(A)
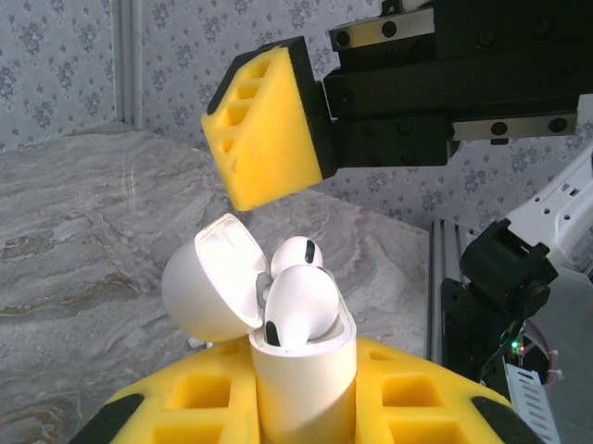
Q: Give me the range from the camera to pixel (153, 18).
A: About 743 mm.
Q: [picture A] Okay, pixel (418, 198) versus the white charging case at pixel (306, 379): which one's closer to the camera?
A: The white charging case at pixel (306, 379), I think.
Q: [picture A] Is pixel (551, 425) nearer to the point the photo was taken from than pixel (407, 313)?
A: yes
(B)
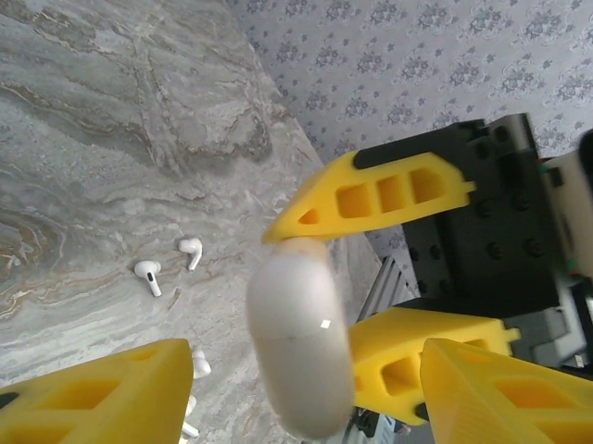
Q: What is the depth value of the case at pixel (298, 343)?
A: I'd estimate 75 mm.
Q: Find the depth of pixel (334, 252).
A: Approximately 601 mm.
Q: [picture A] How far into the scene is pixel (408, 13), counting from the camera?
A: About 137 mm.
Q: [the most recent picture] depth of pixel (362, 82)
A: It's 714 mm away.
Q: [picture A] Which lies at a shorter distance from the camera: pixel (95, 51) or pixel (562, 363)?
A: Pixel (562, 363) sits closer.
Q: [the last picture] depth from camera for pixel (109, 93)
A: I'd say 366 mm.
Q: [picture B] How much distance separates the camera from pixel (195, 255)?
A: It's 352 mm away.
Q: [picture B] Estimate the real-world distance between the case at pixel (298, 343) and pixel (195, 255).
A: Around 294 mm.
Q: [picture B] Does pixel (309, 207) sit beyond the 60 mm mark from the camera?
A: yes
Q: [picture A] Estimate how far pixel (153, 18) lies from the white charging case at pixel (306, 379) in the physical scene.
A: It's about 872 mm.
